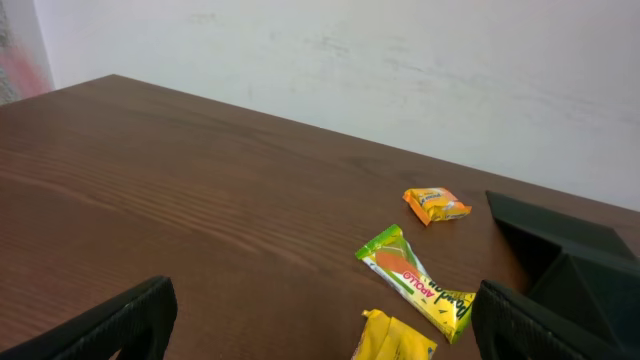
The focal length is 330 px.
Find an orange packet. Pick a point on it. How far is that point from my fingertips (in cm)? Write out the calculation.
Where the fingertips would meet: at (319, 295), depth ≈ 9.5 cm
Orange packet: at (434, 204), depth ≈ 42.4 cm
Ahead = object depth − fingertip depth = 42.4 − 9.5 = 32.9 cm
Right of the fingertips ≈ 14.7 cm
Down from the fingertips ≈ -0.2 cm
Distance = √(ahead² + right² + down²) = √(32.9² + 14.7² + (-0.2)²) = 36.0 cm
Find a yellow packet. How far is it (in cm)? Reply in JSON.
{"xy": [394, 338], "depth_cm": 24.5}
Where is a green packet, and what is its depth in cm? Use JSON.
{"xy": [414, 277], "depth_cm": 30.4}
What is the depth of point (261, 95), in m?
0.66
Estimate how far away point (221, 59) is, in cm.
64.4
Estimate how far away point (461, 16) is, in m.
0.52
